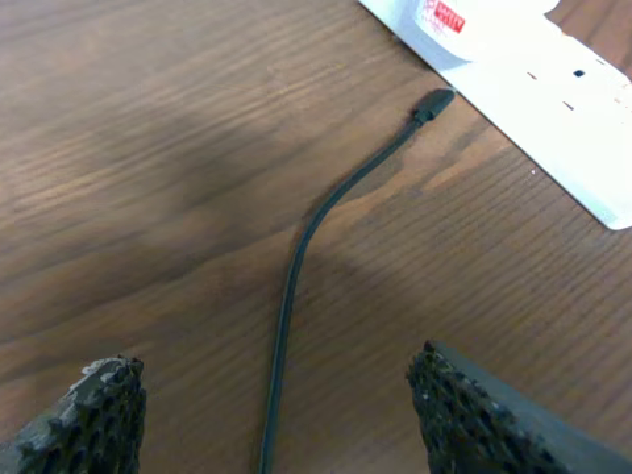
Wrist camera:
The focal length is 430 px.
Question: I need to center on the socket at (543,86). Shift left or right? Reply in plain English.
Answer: right

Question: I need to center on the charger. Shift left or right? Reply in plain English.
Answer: right

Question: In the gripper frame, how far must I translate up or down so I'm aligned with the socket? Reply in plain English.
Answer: A correction of 2.0 in up.

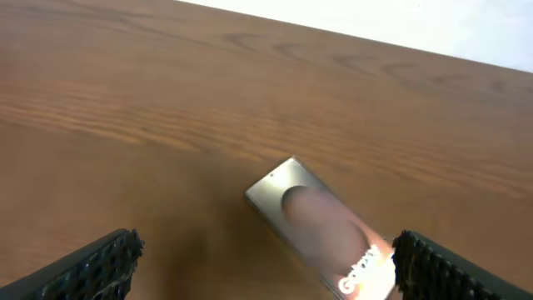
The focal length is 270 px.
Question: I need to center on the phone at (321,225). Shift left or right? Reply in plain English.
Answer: right

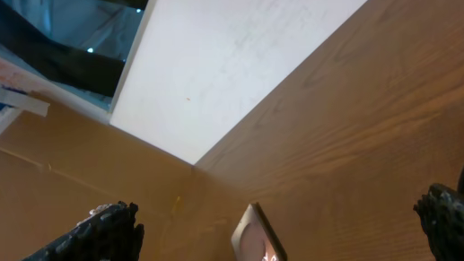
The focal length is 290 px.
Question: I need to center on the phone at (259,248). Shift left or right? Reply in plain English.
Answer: left

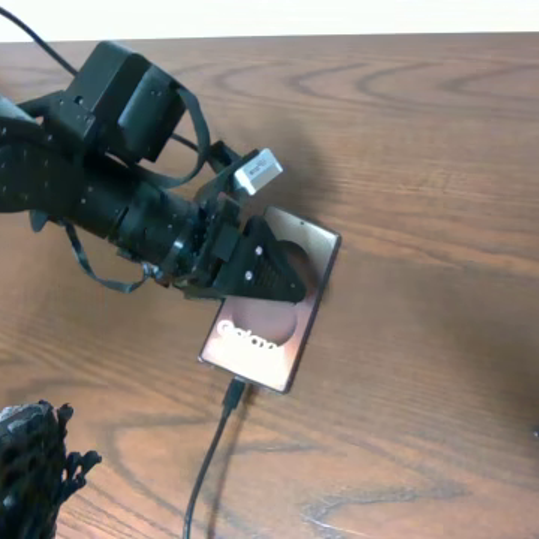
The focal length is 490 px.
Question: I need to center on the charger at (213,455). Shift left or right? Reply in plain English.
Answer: left

